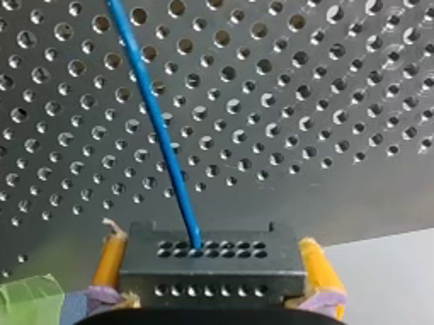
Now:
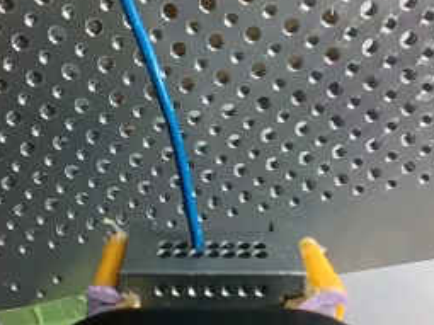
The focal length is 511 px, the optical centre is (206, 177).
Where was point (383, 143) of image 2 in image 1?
[351, 115]
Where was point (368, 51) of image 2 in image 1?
[333, 19]
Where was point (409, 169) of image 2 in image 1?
[376, 141]
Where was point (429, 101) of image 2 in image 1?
[396, 70]
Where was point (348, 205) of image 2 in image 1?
[321, 179]
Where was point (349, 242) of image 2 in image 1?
[319, 217]
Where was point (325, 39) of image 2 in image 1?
[290, 6]
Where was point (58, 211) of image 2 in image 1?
[21, 187]
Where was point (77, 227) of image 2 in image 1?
[41, 203]
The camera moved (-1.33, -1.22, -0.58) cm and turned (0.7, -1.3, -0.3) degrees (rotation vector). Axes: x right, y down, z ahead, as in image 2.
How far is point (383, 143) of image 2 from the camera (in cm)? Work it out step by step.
In image 1: (351, 115)
Lens distortion: small
Corrected for the turn = (351, 115) rotated by (-0.7, 1.3, 0.3) degrees = (364, 122)
Shift in y = 122 - 143 = -21 px
Pixels from centre = 122 - 177 = -55 px
Depth = (focal length * move down - pixels from centre * move ahead) / shift = (511 * (-1.22) - (-55) * (-0.58)) / (-21) = (-623.42 - 31.9) / (-21) = -655.32 / (-21) = 31.2 cm
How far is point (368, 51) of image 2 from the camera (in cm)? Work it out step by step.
In image 1: (333, 19)
Lens distortion: small
Corrected for the turn = (333, 19) rotated by (-0.7, 1.3, 0.3) degrees = (346, 26)
Shift in y = 26 - 51 = -25 px
Pixels from centre = 26 - 177 = -151 px
Depth = (focal length * move down - pixels from centre * move ahead) / shift = (511 * (-1.22) - (-151) * (-0.58)) / (-25) = (-623.42 - 87.58) / (-25) = -711 / (-25) = 28.4 cm
